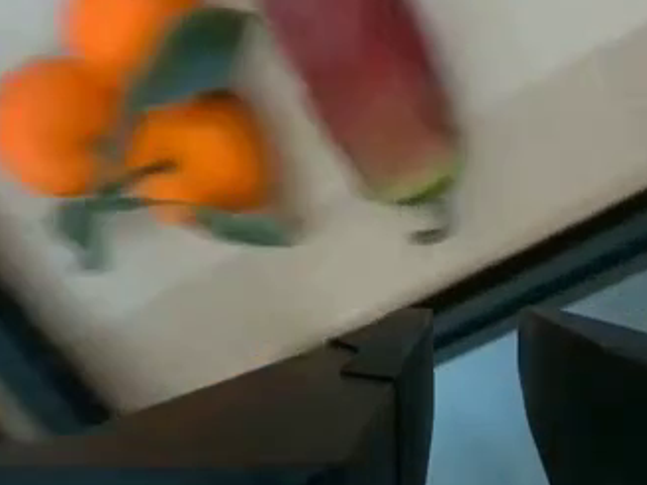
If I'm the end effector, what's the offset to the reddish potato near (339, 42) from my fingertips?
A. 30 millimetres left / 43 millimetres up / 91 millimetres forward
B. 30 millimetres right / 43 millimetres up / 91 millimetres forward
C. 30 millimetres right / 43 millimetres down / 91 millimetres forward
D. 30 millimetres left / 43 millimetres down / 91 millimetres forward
A.

